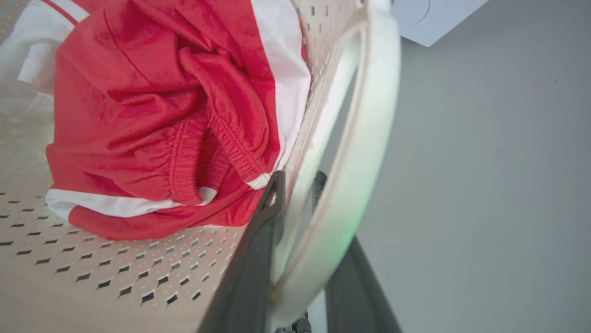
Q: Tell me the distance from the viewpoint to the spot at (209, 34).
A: approximately 6.3 in
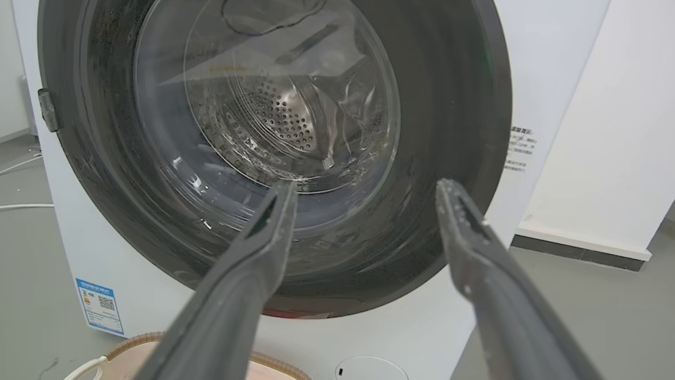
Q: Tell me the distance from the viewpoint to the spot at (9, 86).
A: approximately 43.9 in
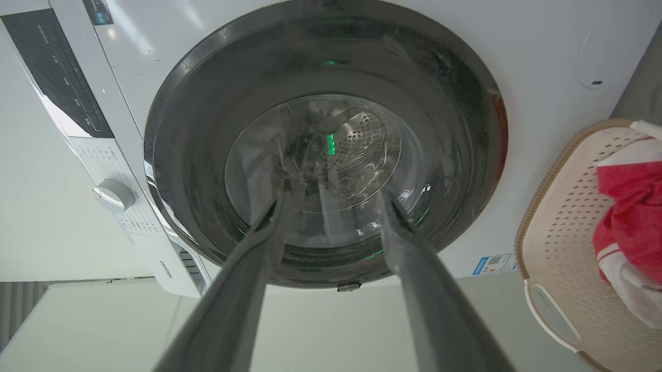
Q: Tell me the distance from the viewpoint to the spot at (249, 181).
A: approximately 15.6 in
